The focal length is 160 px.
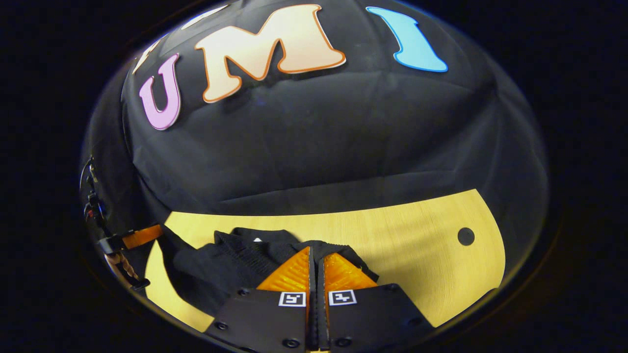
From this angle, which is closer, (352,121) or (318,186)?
(352,121)

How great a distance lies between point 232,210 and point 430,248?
0.670 meters

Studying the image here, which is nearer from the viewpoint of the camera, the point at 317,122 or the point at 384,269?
the point at 384,269

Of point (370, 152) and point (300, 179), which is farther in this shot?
point (300, 179)

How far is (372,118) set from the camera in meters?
0.343

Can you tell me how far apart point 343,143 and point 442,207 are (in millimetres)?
325

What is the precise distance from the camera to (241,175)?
0.487 meters

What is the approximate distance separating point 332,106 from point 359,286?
38.7 cm

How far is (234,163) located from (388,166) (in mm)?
475

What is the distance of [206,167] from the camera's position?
1.522 feet

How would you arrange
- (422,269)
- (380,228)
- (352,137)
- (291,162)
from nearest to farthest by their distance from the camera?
(422,269) → (380,228) → (352,137) → (291,162)

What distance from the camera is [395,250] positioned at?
26.6cm

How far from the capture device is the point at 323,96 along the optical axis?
313mm

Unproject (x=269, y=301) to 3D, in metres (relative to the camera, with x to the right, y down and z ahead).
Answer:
(-0.020, 0.062, 0.061)

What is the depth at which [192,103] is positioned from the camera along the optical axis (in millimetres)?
299

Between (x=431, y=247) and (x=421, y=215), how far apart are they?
9.7 cm

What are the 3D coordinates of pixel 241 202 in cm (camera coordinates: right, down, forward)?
(-25.8, 4.5, 57.1)

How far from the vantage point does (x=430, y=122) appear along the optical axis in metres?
0.323

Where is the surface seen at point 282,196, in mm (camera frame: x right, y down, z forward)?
(-90, 16, 544)

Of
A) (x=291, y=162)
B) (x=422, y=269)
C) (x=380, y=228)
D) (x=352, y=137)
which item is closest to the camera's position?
(x=422, y=269)

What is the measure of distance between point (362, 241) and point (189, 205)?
74.1 centimetres

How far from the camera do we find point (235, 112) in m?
0.339

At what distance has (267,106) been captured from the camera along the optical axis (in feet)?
1.089
